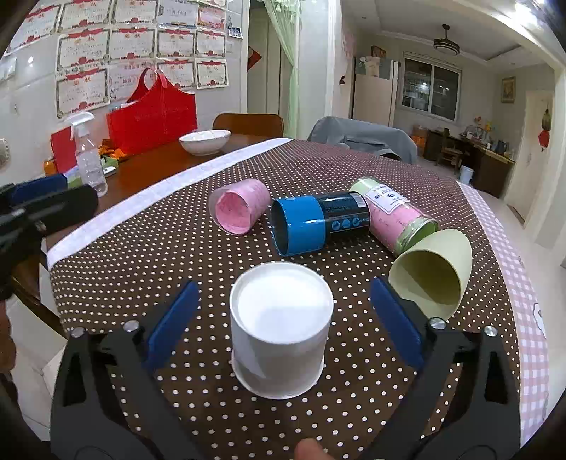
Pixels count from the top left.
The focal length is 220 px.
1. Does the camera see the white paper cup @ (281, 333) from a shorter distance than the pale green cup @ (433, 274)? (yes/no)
Yes.
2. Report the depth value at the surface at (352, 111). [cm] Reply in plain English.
Along the camera's viewing axis, the surface at (352, 111) is 336.6 cm out.
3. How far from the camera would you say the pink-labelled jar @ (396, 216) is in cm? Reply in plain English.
Relative to the camera, the pink-labelled jar @ (396, 216) sits at a depth of 23.4 cm.
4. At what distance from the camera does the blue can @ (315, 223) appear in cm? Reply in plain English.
Looking through the camera, the blue can @ (315, 223) is about 22.5 cm away.
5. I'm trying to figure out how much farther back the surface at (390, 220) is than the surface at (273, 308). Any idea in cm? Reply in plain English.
Along the optical axis, the surface at (390, 220) is offset behind the surface at (273, 308) by 14.0 cm.
